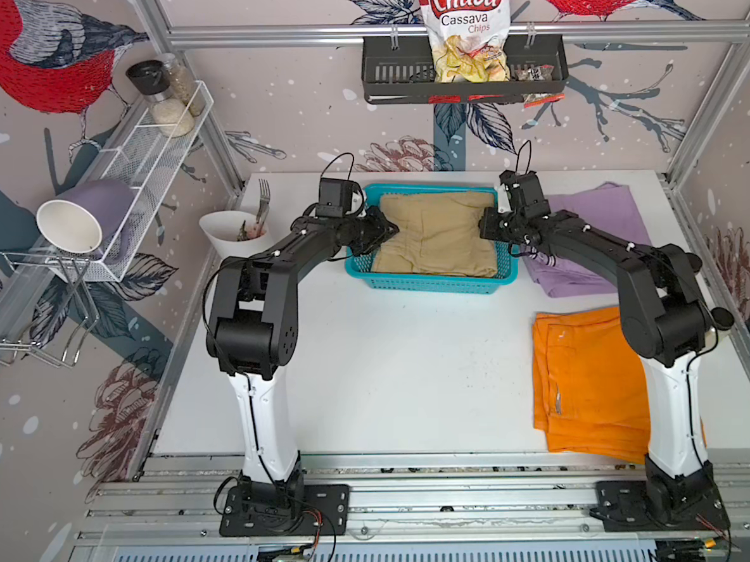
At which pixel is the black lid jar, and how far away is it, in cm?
(153, 85), 79.5 cm
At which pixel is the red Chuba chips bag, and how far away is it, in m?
(470, 34), 0.854 m
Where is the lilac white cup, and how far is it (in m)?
(82, 221), 0.619 m
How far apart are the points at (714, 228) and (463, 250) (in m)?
0.63
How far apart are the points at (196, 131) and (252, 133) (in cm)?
30.2
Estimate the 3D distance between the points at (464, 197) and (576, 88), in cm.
38.0
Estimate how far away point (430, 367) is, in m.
0.91
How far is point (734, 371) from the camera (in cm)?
91.3
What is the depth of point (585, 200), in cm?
118.1
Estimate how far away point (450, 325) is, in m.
0.93
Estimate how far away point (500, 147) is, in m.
1.24
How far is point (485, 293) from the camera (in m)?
0.99
